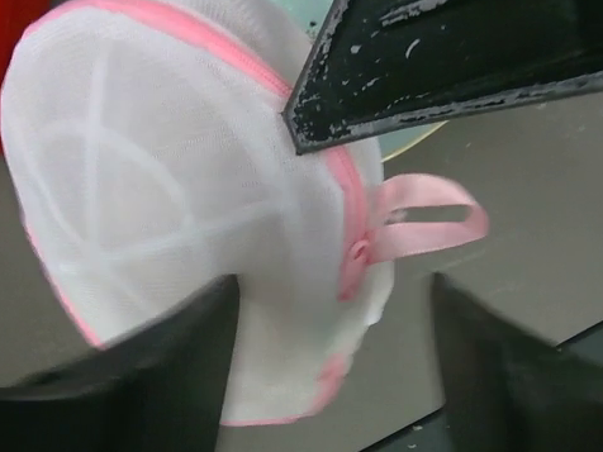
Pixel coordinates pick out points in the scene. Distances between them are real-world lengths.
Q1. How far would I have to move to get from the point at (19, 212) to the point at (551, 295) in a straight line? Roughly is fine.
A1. 12 inches

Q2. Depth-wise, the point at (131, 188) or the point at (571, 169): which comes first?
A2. the point at (131, 188)

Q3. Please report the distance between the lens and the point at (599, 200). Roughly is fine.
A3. 12 inches

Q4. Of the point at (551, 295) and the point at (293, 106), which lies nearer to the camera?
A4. the point at (293, 106)

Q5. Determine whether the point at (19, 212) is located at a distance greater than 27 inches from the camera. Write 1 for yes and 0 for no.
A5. 0

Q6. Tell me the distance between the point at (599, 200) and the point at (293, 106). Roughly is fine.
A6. 10 inches

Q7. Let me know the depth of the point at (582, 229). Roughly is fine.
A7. 12 inches

